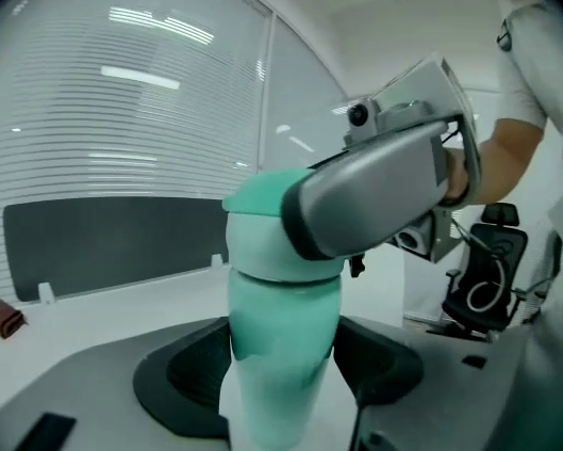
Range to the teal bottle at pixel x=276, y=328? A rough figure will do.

2 in or so.

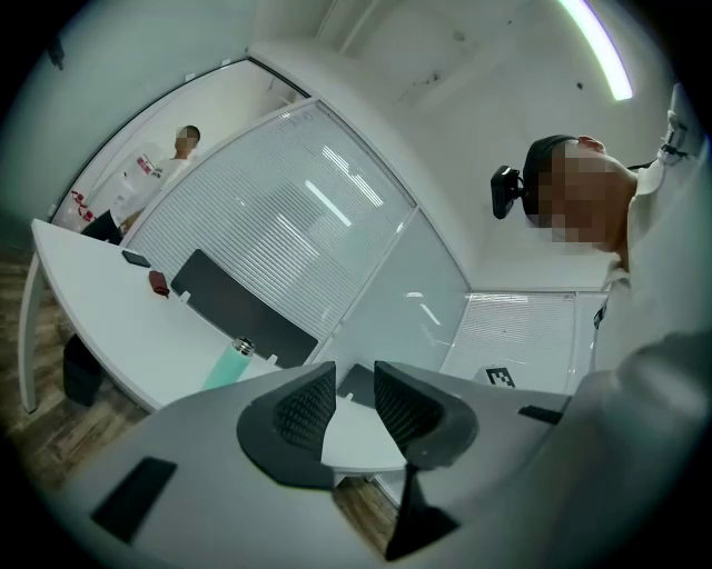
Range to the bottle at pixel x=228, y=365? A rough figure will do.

12 in or so.

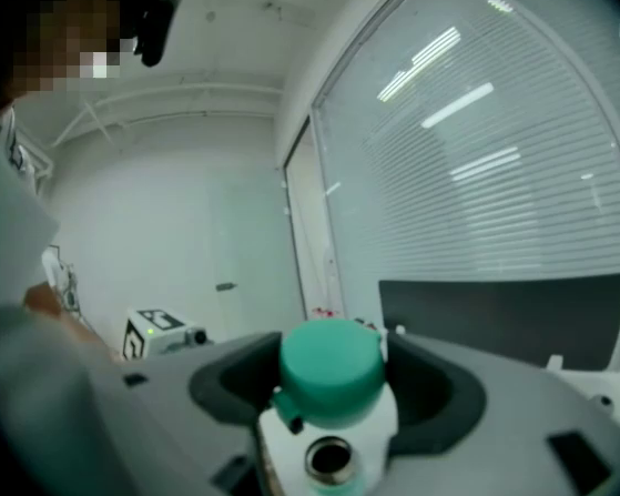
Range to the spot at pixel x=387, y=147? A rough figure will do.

24 in or so.

